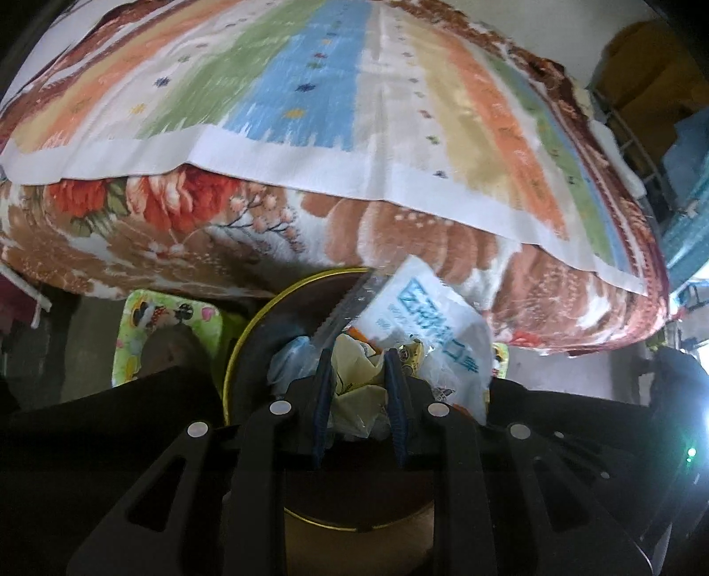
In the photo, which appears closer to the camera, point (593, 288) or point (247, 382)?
point (247, 382)

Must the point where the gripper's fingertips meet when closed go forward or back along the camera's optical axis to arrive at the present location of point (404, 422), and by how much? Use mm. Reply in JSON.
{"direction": "back", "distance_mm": 59}

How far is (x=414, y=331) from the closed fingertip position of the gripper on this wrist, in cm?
3.9

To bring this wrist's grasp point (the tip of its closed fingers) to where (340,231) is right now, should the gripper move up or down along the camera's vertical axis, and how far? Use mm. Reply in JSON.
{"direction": "up", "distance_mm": 85}

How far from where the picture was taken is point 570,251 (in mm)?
290

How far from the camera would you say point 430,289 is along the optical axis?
0.150m

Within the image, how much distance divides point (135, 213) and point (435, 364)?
267 millimetres

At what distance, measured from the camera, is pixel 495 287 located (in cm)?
27.4

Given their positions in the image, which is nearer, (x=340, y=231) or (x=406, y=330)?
(x=406, y=330)

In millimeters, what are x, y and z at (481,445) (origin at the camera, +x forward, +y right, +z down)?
(62, 34, 43)

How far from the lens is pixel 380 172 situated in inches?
8.41

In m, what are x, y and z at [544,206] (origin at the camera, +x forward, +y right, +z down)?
(0.301, 0.259, -0.120)

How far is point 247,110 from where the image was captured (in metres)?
0.198

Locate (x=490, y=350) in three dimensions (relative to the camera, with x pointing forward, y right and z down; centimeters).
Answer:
(16.5, 8.8, 3.8)

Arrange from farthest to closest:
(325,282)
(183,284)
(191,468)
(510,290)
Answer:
(183,284) → (510,290) → (325,282) → (191,468)

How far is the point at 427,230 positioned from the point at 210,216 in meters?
0.183

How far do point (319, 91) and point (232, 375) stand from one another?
0.294 m

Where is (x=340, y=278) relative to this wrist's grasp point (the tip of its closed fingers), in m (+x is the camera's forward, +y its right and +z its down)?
(0.107, -0.016, -0.048)

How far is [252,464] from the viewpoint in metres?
0.052

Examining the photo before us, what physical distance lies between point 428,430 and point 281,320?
0.612ft

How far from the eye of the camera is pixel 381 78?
0.280 metres

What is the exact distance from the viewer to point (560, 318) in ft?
1.047

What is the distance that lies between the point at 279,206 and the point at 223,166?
0.184 feet

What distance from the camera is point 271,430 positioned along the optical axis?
0.065 m

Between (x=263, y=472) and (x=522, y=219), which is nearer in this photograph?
(x=263, y=472)

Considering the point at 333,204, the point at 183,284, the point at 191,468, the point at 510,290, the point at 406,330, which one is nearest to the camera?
the point at 191,468

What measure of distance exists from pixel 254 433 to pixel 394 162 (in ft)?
0.744
